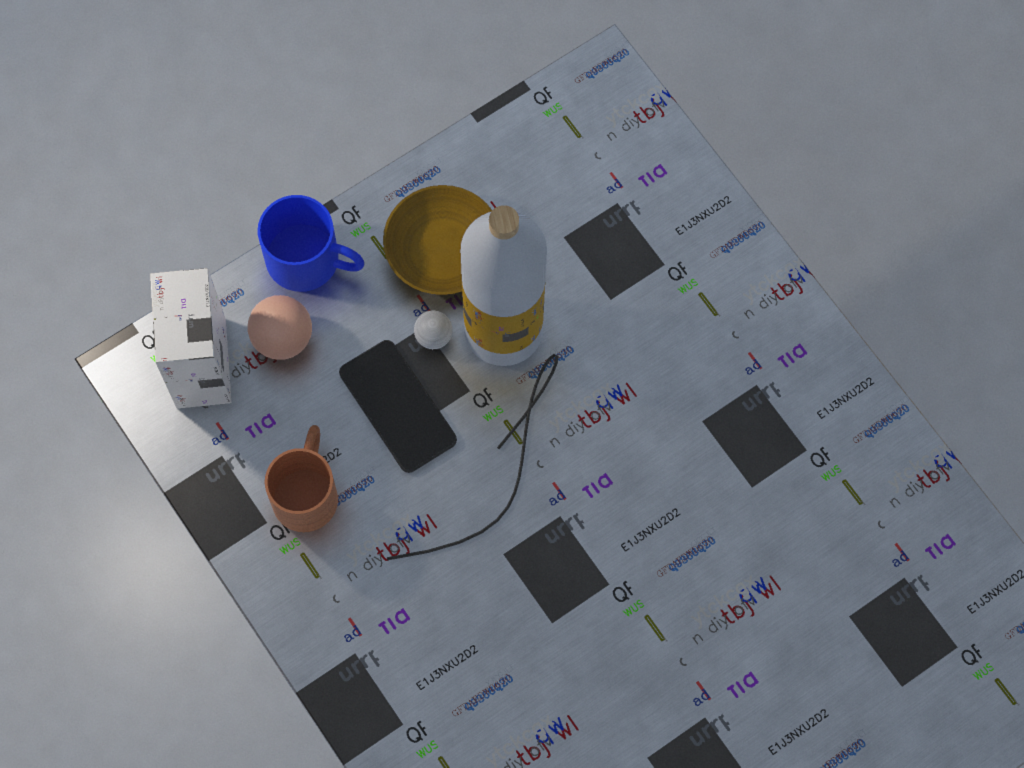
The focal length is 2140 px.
Operator: Say the depth of point x=430, y=444. Answer in m. Tell me briefly.
Robot: Roughly 2.35m from the viewpoint.
Operator: Give the depth of the bowl at x=431, y=236 relative to the camera. Answer in m. Tell me briefly.
Robot: It's 2.43m away.
Operator: Does the ball at x=433, y=329 fall at a range of less than 4m from the camera?
Robot: yes
Operator: What's the z-distance of the mug at x=302, y=486 from the camera, in m? Tell me briefly.
Robot: 2.34m from the camera.
Operator: Find the depth of point x=325, y=265. Answer in m. Tell me briefly.
Robot: Approximately 2.38m.
